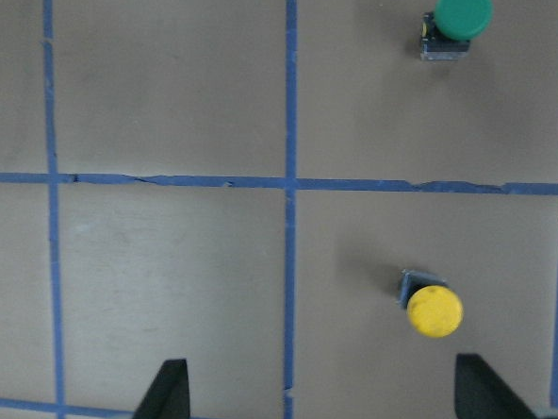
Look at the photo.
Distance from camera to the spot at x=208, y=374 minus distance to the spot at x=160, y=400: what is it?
by 31.3 cm
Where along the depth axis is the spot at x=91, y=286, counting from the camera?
The spot at x=91, y=286 sits about 44.3 cm away.
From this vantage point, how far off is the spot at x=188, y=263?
Somewhere near 42.6 cm.
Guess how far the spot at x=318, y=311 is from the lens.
Looks like 41.0 cm.
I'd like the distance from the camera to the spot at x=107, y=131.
That's 42.7 cm.
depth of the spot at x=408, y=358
Around 40.1 cm.
